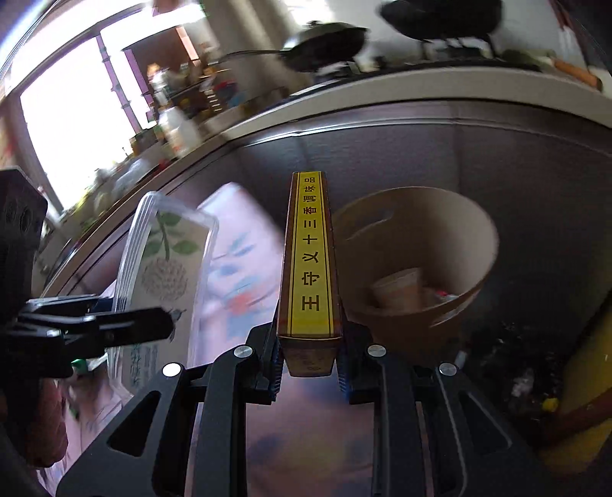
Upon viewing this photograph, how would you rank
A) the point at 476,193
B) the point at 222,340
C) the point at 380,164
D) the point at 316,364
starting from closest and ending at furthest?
1. the point at 316,364
2. the point at 222,340
3. the point at 476,193
4. the point at 380,164

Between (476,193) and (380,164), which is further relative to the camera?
(380,164)

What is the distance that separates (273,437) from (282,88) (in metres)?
1.199

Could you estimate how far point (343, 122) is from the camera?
0.413 m

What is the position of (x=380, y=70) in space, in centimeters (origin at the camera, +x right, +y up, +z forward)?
(15.2, 37.7, 36.9)

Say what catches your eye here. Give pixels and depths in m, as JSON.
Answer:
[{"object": "round brown bin", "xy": [474, 237], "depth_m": 0.242}]

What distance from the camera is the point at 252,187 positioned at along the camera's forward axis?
0.901 meters

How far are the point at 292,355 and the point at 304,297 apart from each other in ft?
0.081

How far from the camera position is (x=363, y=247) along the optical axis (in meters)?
0.351

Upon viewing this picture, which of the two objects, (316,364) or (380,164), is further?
(380,164)

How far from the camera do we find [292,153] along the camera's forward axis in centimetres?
59.2

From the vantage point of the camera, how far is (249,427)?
0.399 feet

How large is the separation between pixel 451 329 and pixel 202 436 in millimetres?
282

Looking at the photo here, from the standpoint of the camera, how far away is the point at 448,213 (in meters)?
0.283

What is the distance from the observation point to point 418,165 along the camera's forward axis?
36.2 centimetres

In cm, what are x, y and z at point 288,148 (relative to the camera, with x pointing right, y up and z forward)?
(-5.3, 27.5, 59.1)

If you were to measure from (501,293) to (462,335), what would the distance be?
162 mm

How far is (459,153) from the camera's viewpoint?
0.287 m
